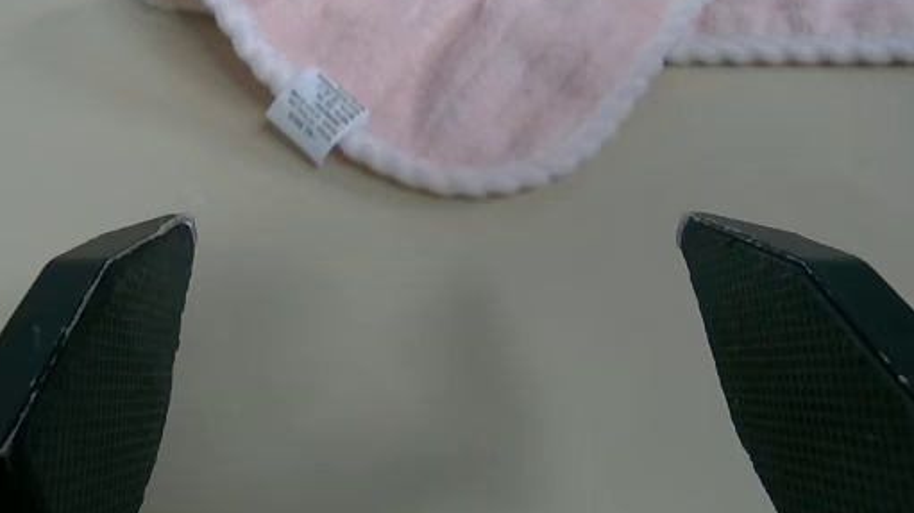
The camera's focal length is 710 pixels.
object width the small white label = 2.3 cm
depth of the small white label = 21.5 cm
